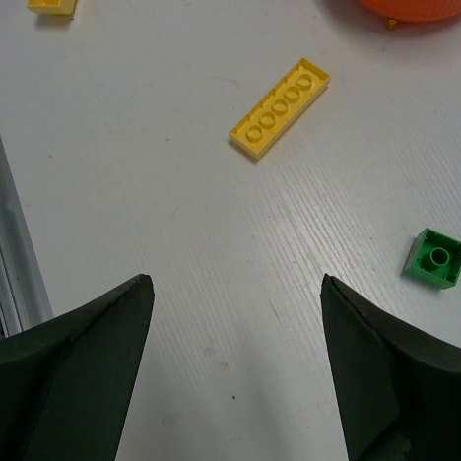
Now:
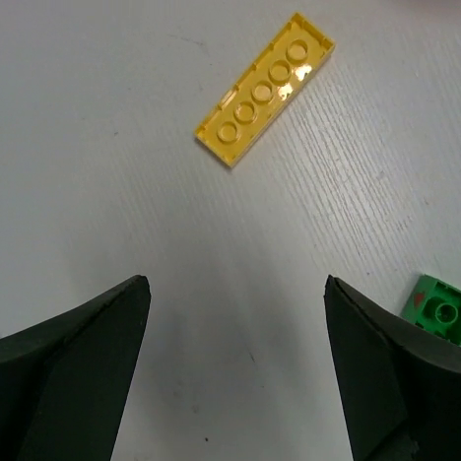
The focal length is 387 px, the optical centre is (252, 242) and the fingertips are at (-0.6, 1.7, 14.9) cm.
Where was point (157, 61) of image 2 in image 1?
[201, 91]
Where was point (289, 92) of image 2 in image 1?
[300, 107]
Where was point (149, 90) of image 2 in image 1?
[194, 109]
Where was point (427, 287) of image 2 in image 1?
[420, 238]
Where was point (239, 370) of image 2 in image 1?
[265, 326]
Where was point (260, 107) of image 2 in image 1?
[278, 117]
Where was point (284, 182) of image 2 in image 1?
[298, 171]
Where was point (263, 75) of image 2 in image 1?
[280, 96]
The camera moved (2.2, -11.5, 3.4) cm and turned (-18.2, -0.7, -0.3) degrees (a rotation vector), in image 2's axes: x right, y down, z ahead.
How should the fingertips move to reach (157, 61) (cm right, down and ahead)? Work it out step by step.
In image 1: (201, 91)
Lens distortion: small
With the camera's turn undone = (201, 91) rotated by (18.2, 0.7, 0.3) degrees = (197, -77)
Disparity in y = -77 - 61 = -138 px
Pixels from centre = -77 - 242 = -319 px
Depth = (focal length * move down - pixels from centre * move ahead) / disparity = (387 * (-11.5) - (-319) * 3.4) / (-138) = (-4450.5 - (-1084.6)) / (-138) = -3365.9 / (-138) = 24.4 cm
Right of the camera = (x - centre x) * depth / focal length = (157 - 252) * 24.4 / 387 = -6.0 cm
Down from the camera = (y - centre y) * depth / focal length = (61 - 242) * 24.4 / 387 = -11.4 cm
Offset = (right, down, depth) - fingertips = (-6.0, -11.4, 24.4) - (-0.6, 1.7, 14.9) = (-5.4, -13.1, 9.5) cm
Is that point where the fingertips would close? no
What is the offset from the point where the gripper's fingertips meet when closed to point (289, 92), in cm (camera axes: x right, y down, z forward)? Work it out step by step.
In image 1: (300, 107)
Lens distortion: small
With the camera's turn undone = (300, 107) rotated by (18.2, 0.7, 0.3) degrees = (316, -54)
Disparity in y = -54 - 92 = -146 px
Pixels from centre = -54 - 242 = -296 px
Depth = (focal length * move down - pixels from centre * move ahead) / disparity = (387 * (-11.5) - (-296) * 3.4) / (-146) = (-4450.5 - (-1006.4)) / (-146) = -3444.1 / (-146) = 23.6 cm
Right of the camera = (x - centre x) * depth / focal length = (289 - 252) * 23.6 / 387 = 2.3 cm
Down from the camera = (y - centre y) * depth / focal length = (92 - 242) * 23.6 / 387 = -9.1 cm
Offset = (right, down, depth) - fingertips = (2.3, -9.1, 23.6) - (-0.6, 1.7, 14.9) = (2.9, -10.8, 8.7) cm
Is that point where the fingertips would close? no
